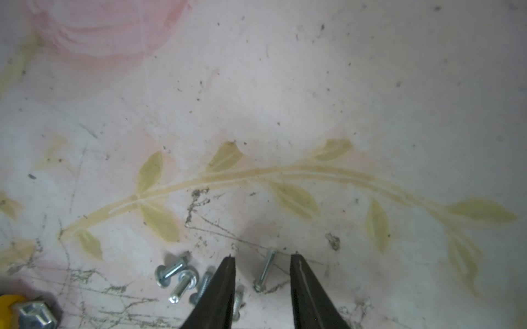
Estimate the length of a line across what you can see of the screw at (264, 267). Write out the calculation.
Physical size ≈ 2.5 cm
Endpoints: (257, 292), (270, 248)
Apparent size = √((270 − 257)² + (292 − 248)²) = 46 px
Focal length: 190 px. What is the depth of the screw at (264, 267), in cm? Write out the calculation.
Depth = focal length × physical size / apparent size = 190 × 2.5 / 46 = 10.3 cm
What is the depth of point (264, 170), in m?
0.10
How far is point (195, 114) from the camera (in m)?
0.10
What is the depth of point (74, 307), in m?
0.12
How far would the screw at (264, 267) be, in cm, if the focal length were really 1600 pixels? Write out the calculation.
Depth = focal length × physical size / apparent size = 1600 × 2.5 / 46 = 87.0 cm
